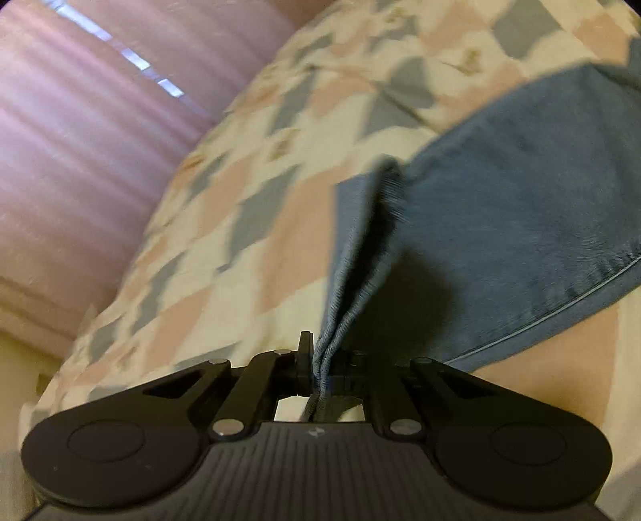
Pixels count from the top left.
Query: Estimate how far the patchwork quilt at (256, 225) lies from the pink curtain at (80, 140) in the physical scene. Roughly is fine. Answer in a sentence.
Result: The distance from the pink curtain at (80, 140) to the patchwork quilt at (256, 225) is 123 centimetres.
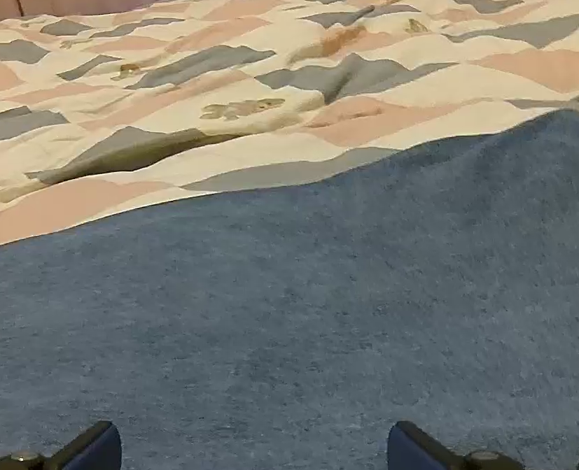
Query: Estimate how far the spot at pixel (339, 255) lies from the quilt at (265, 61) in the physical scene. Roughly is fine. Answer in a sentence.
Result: The distance from the quilt at (265, 61) to the spot at pixel (339, 255) is 41 centimetres.
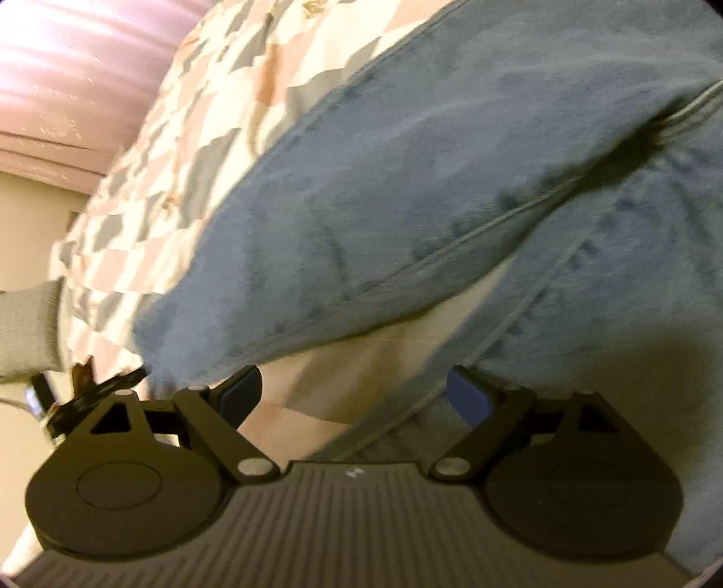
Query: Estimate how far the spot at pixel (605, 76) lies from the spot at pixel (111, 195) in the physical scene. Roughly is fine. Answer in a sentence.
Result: The distance from the spot at pixel (111, 195) to the spot at pixel (605, 76) is 117 centimetres.
